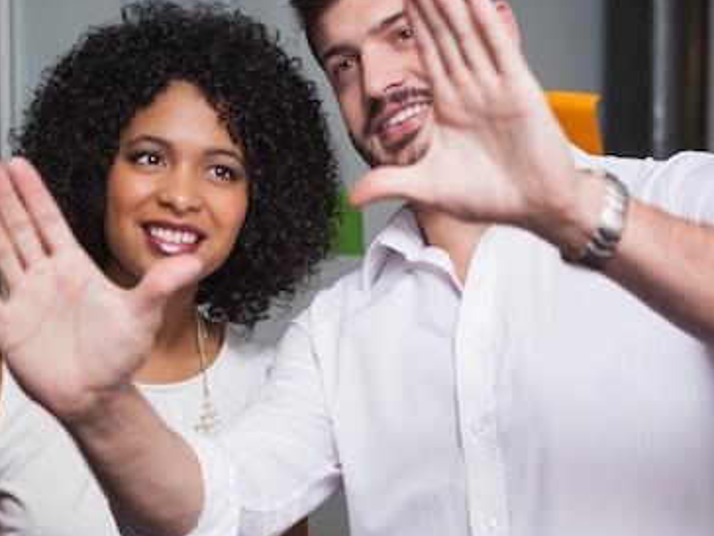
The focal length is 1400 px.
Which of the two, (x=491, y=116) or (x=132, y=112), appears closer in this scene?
(x=491, y=116)

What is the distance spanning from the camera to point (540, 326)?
1484 millimetres

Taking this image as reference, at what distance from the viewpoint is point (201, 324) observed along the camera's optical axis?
185cm

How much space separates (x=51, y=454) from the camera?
1.70 m

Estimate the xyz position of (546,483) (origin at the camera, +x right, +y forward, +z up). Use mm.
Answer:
(195, 1439, -223)

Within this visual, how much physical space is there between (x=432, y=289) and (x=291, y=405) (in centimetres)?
21

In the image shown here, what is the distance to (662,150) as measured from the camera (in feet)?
7.51

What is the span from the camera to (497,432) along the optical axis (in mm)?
1463

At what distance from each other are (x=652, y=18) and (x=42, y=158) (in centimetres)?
104

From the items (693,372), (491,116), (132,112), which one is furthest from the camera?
(132,112)

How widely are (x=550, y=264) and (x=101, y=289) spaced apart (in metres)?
0.53

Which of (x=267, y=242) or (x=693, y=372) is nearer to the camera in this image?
(x=693, y=372)

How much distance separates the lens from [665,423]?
1430 mm

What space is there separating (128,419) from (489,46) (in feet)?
1.48

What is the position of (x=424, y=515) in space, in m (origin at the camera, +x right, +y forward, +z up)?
(0.07, 1.49, -0.26)

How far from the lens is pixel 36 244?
3.94 feet

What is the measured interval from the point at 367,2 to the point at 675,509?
661 millimetres

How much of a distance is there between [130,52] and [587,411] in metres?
0.76

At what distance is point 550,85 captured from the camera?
2350 millimetres

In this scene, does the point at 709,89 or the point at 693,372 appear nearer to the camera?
the point at 693,372

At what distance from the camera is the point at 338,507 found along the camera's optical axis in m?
2.14

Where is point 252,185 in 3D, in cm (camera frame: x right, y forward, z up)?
(-14, 183, 11)

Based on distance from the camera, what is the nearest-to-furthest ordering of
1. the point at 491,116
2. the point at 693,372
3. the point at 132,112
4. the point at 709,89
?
the point at 491,116
the point at 693,372
the point at 132,112
the point at 709,89
